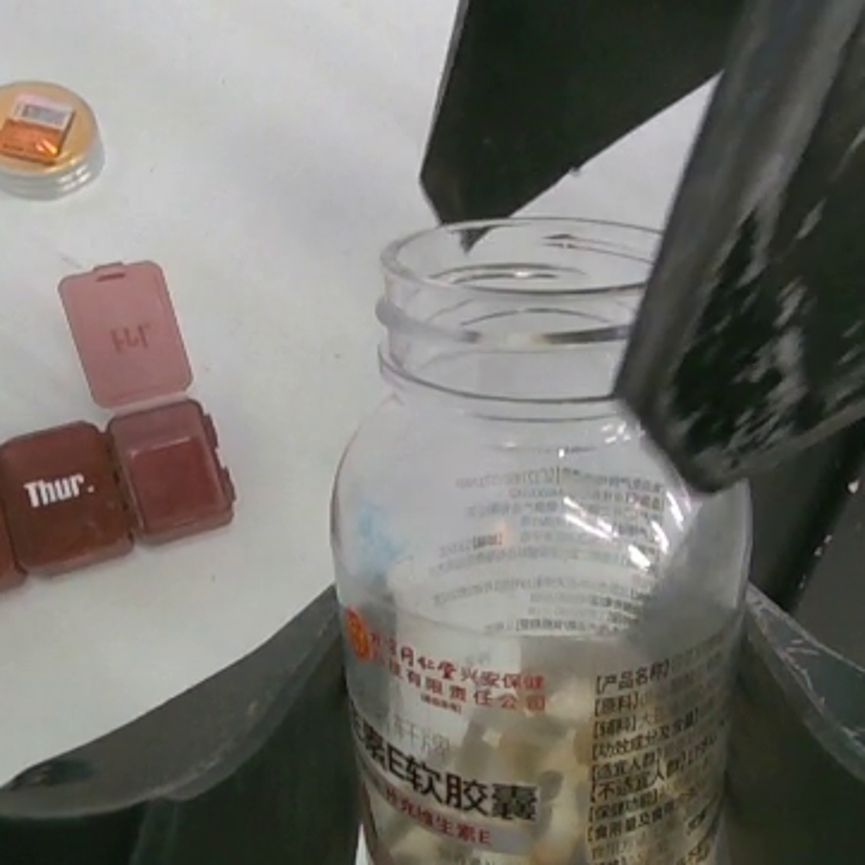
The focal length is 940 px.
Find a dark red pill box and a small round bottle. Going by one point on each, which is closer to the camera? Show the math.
Dark red pill box: pixel (180, 495), depth ≈ 26.5 cm
Small round bottle: pixel (541, 593), depth ≈ 9.4 cm
Comparison: 9.4 < 26.5
Answer: small round bottle
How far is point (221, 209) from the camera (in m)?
0.327
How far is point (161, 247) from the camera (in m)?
0.315
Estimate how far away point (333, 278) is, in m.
0.327
